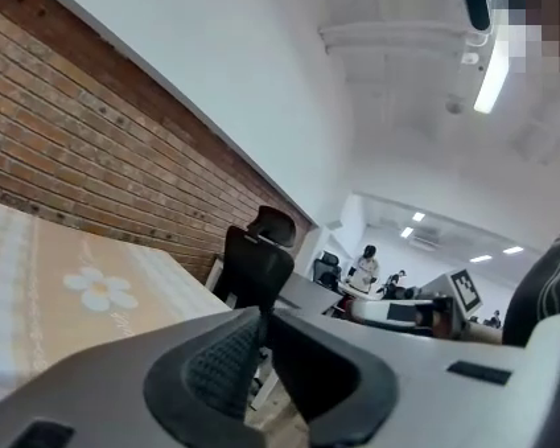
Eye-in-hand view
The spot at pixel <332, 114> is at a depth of 201 cm.
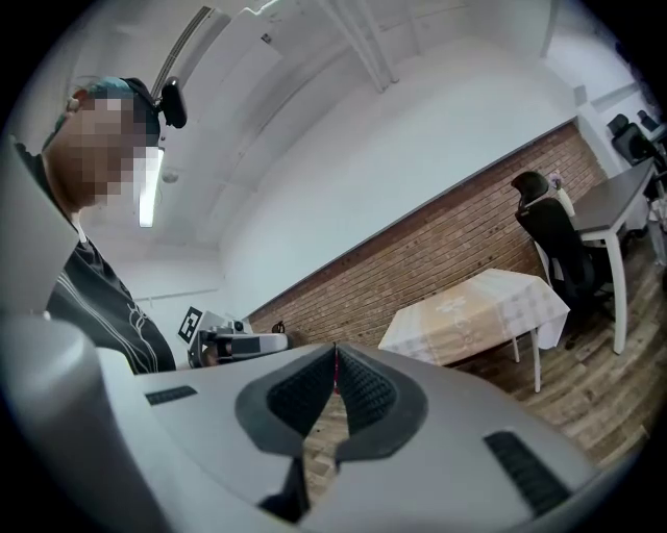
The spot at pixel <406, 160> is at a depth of 115 cm.
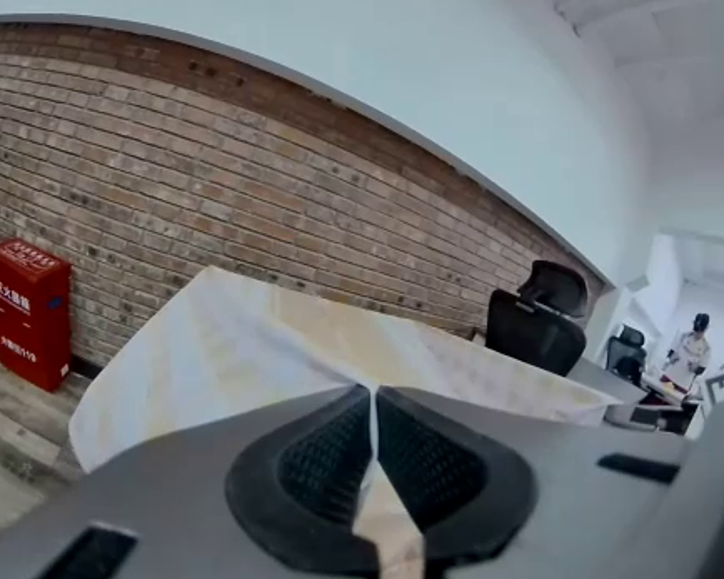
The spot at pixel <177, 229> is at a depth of 79 cm.
